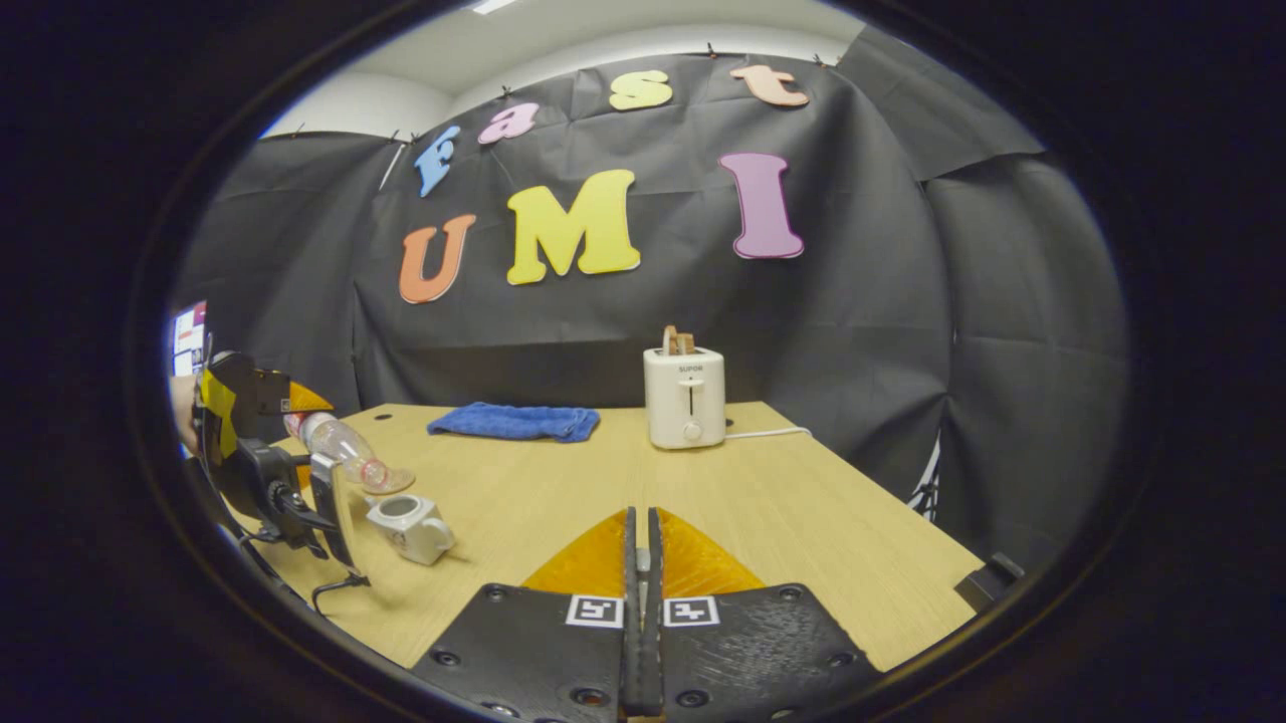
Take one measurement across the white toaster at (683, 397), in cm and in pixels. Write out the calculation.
True span ≈ 12.6 cm
Endpoints: (646, 399), (725, 396)
Apparent span = √((725 − 646)² + (399 − 396)²) = 79 px
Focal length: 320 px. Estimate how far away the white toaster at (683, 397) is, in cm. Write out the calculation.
Depth = focal length × true span / apparent span = 320 × 12.6 / 79 = 51.0 cm
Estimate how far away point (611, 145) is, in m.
0.684
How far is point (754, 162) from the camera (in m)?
0.573
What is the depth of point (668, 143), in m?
0.649
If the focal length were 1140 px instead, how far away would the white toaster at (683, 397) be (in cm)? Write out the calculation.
Depth = focal length × true span / apparent span = 1140 × 12.6 / 79 = 181.8 cm
